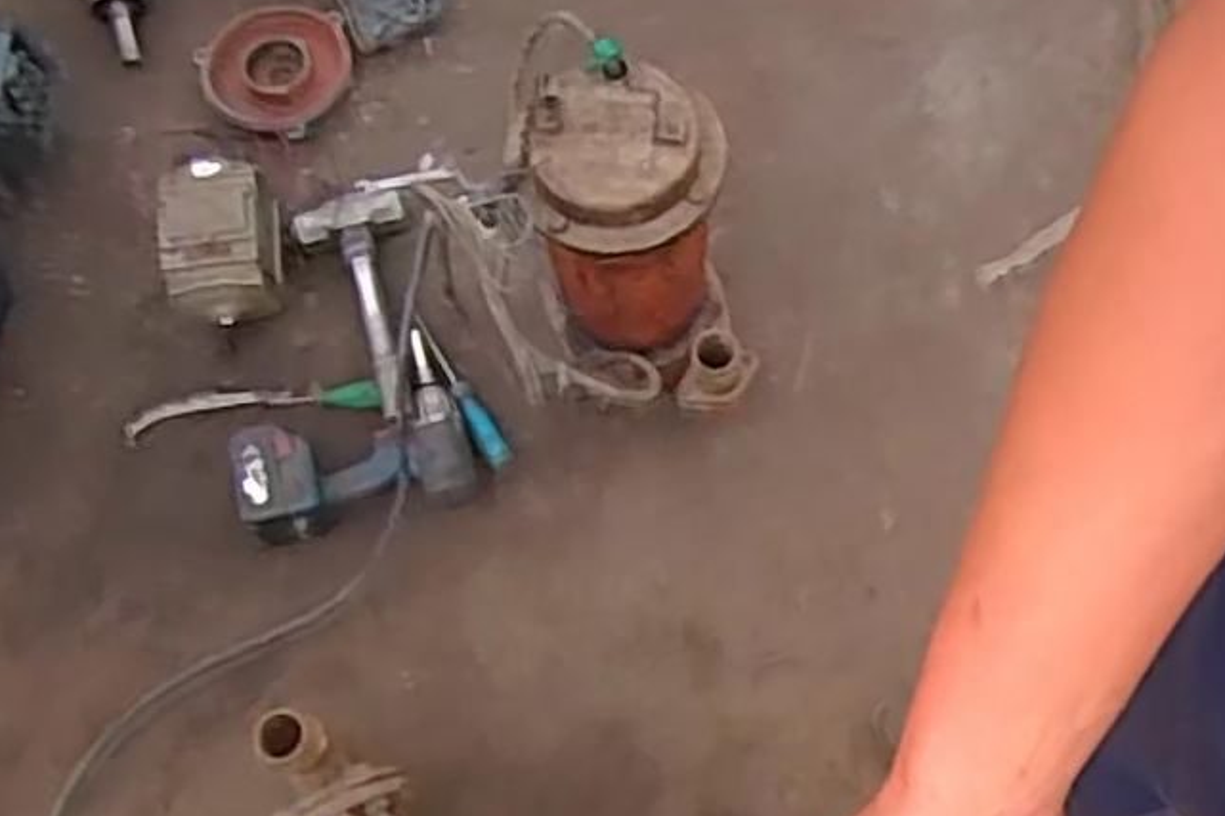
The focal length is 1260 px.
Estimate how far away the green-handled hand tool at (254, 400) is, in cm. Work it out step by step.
Edge pixels: (124, 426), (381, 391)
Actual span across the view ≈ 28.6 cm
Span in pixels = √((381 − 124)² + (426 − 391)²) = 259 px
Distance = focal length × actual span ÷ span in pixels = 1260 × 28.6 ÷ 259 = 139.1 cm
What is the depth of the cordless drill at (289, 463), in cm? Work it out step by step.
Edge pixels: (236, 509), (460, 405)
Actual span across the view ≈ 26.2 cm
Span in pixels = √((460 − 236)² + (509 − 405)²) = 247 px
Distance = focal length × actual span ÷ span in pixels = 1260 × 26.2 ÷ 247 = 133.7 cm
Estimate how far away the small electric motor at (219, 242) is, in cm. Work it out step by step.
Edge pixels: (221, 157), (221, 327)
Actual span across the view ≈ 19.2 cm
Span in pixels = 327 − 157 = 170 px
Distance = focal length × actual span ÷ span in pixels = 1260 × 19.2 ÷ 170 = 142.3 cm
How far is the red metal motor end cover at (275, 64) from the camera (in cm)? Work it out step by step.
Edge pixels: (197, 72), (354, 72)
Actual span across the view ≈ 19.4 cm
Span in pixels = 354 − 197 = 157 px
Distance = focal length × actual span ÷ span in pixels = 1260 × 19.4 ÷ 157 = 155.7 cm
